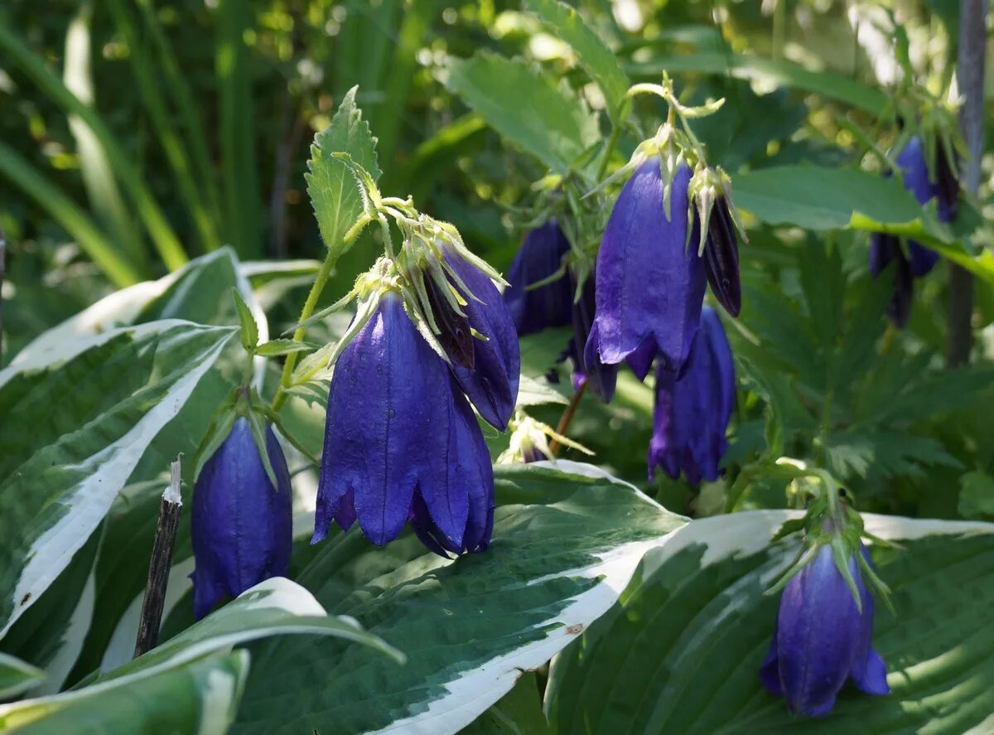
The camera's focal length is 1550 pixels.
how far apart the flower cluster @ (419,400) and the broad green leaf @ (255,625)
A rough figure will do. Reply in plain English. Answer: A straight line from the flower cluster @ (419,400) to the broad green leaf @ (255,625) would be 67 mm long.
Camera distance of the wooden stick @ (160,564)? A rough figure will do. Reply in plain English. Answer: By my estimate, the wooden stick @ (160,564) is 344 mm from the camera.
Find the depth of the broad green leaf @ (255,625). A rough figure will do. Reply in plain English. Answer: The distance between the lens and the broad green leaf @ (255,625) is 283 mm.
Which one is closer up, the flower cluster @ (419,400) or pixel (828,217)? Reply in plain English. Answer: For the flower cluster @ (419,400) versus pixel (828,217), closer to the camera is the flower cluster @ (419,400).
Distance from pixel (68,392) to the wooden stick @ (160,564)? A rough figure will do. Reply in plain English. Answer: Between the wooden stick @ (160,564) and pixel (68,392), the distance is 70 mm.
Pixel (68,392) and pixel (428,274): which one is nearer to the camera? Reply in plain English. Answer: Measured from the camera, the closer of pixel (68,392) and pixel (428,274) is pixel (428,274).
From the camera, how far is pixel (712,611)? A rough figure will do. Reply in plain English. Answer: Measured from the camera, pixel (712,611) is 396 mm away.
